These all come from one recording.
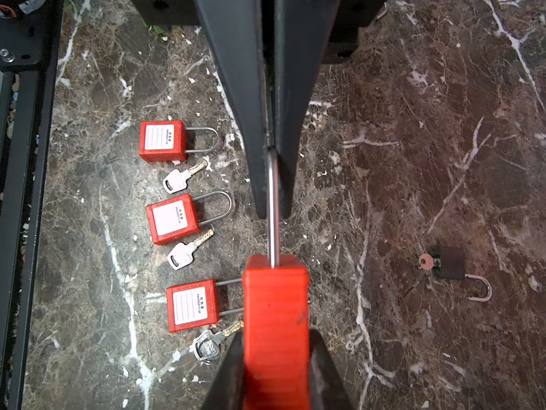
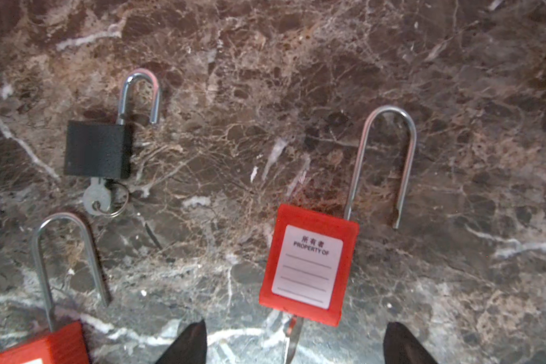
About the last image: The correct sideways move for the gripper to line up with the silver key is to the left.
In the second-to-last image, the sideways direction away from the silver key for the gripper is right.
